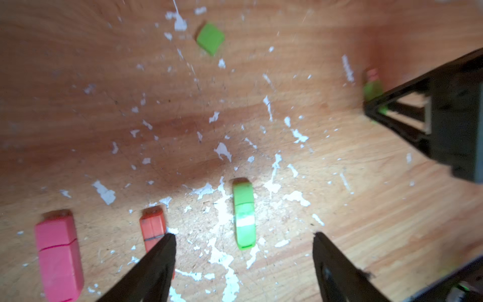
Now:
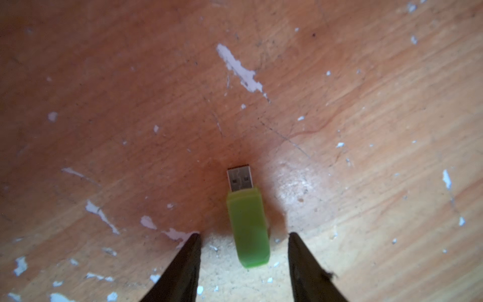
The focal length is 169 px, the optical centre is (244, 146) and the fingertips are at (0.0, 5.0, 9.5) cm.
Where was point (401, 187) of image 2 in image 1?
[385, 156]
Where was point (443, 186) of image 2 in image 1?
[406, 161]
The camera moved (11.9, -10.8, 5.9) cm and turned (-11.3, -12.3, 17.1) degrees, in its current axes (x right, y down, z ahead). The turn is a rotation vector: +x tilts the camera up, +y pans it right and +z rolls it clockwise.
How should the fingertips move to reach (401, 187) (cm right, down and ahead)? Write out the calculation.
In image 1: (385, 156)
Lens distortion: small
Without the rotation = (385, 156) rotated by (11.3, 12.3, -17.1) degrees = (459, 60)
Shift in y = 60 − 187 = -127 px
Pixels from centre = 60 − 146 = -86 px
Depth = (focal length × move down − pixels from centre × move ahead) / shift = (169 × (-10.8) − (-86) × 5.9) / (-127) = (-1825.2 − (-507.4)) / (-127) = -1317.8 / (-127) = 10.4 cm
Right of the camera = (x − centre x) × depth / focal length = (401 − 244) × 10.4 / 169 = 9.7 cm
Down from the camera = (y − centre y) × depth / focal length = (187 − 146) × 10.4 / 169 = 2.5 cm
Offset = (right, down, depth) − fingertips = (9.7, 2.5, 10.4) − (0.0, 5.0, 9.5) = (9.7, -2.5, 0.9) cm
Between the fingers? no
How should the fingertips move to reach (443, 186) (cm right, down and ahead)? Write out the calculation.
In image 1: (406, 161)
Lens distortion: small
Without the rotation = (406, 161) rotated by (11.3, 12.3, -17.1) degrees = (494, 56)
Shift in y = 56 − 186 = -130 px
Pixels from centre = 56 − 146 = -90 px
Depth = (focal length × move down − pixels from centre × move ahead) / shift = (169 × (-10.8) − (-90) × 5.9) / (-130) = (-1825.2 − (-531)) / (-130) = -1294.2 / (-130) = 10.0 cm
Right of the camera ≈ 11.8 cm
Down from the camera ≈ 2.2 cm
Offset = (right, down, depth) − fingertips = (11.8, 2.2, 10.0) − (0.0, 5.0, 9.5) = (11.8, -2.8, 0.5) cm
Between the fingers? no
